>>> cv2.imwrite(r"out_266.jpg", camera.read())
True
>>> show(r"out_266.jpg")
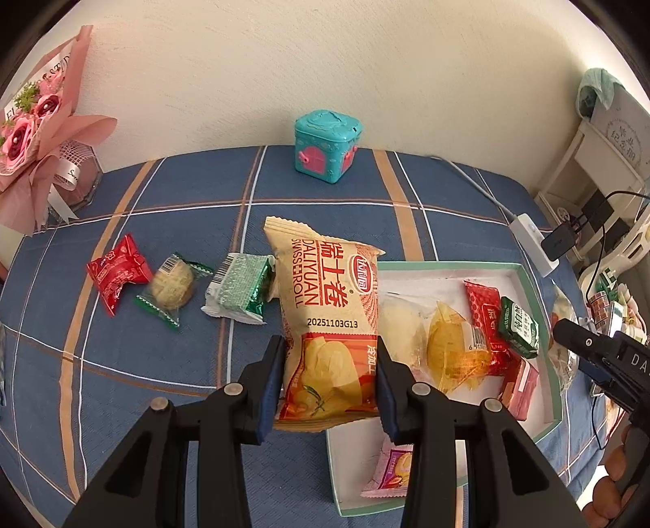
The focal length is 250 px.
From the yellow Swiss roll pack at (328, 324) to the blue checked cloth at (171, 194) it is 347 millimetres.
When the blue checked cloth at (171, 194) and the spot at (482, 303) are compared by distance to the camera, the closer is the spot at (482, 303).
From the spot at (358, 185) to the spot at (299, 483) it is 368 millimetres.
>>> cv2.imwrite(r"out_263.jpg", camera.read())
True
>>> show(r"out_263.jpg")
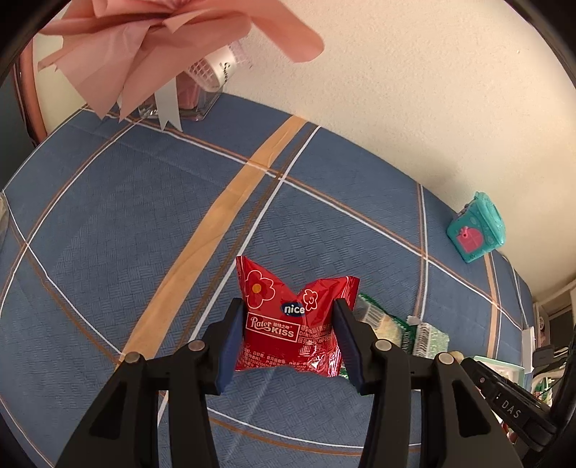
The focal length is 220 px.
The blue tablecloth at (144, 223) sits 170 millimetres from the camera.
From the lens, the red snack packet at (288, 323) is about 106 millimetres away.
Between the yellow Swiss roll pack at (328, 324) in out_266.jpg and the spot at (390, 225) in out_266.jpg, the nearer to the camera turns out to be the yellow Swiss roll pack at (328, 324) in out_266.jpg.
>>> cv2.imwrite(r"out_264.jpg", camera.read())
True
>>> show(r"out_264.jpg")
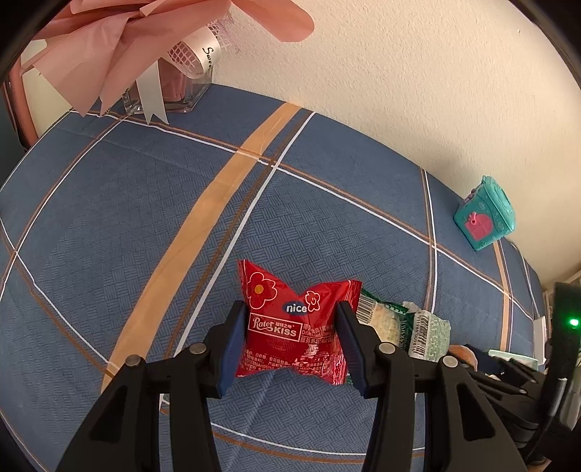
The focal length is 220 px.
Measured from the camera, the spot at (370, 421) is 133 millimetres away.
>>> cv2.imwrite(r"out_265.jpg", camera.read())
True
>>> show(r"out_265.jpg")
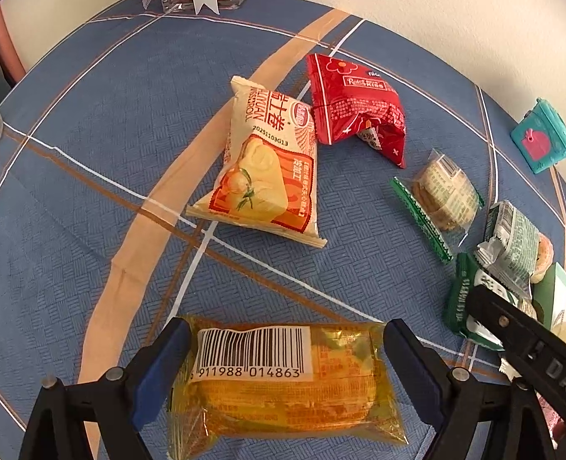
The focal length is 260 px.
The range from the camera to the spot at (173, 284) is 123 millimetres.
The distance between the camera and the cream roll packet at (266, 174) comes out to 116 millimetres.
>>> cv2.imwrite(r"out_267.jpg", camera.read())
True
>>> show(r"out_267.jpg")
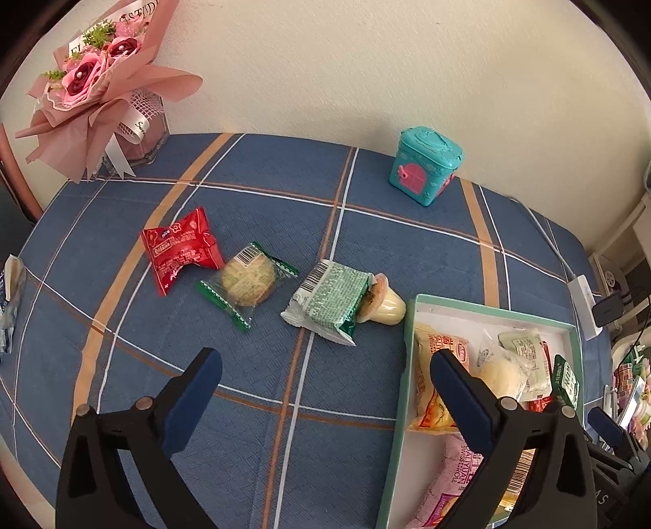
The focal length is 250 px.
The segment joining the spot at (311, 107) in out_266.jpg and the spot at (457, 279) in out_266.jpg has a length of 341 millimetres.
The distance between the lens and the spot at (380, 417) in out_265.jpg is 77 millimetres.
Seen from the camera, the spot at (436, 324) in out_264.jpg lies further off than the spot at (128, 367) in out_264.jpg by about 101 millimetres.
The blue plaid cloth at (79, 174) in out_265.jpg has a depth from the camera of 135 millimetres.
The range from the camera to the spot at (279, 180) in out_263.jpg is 230 millimetres.
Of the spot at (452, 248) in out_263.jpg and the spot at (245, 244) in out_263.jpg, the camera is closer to the spot at (245, 244) in out_263.jpg.
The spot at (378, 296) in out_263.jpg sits 199 millimetres from the camera.
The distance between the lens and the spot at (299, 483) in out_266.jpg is 161 millimetres.
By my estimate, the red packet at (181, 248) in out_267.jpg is 206 millimetres from the camera.
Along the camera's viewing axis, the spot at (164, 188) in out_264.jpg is 174 millimetres out.
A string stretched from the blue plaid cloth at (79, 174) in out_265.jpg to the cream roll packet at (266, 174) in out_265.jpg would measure 138 millimetres.
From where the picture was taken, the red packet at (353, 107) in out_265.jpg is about 130 millimetres away.
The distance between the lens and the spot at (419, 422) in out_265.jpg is 112 millimetres.
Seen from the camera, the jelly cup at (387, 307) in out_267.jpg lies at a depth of 211 millimetres.
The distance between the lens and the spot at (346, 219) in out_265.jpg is 149 millimetres.
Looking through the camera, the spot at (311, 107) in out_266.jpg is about 335 millimetres away.
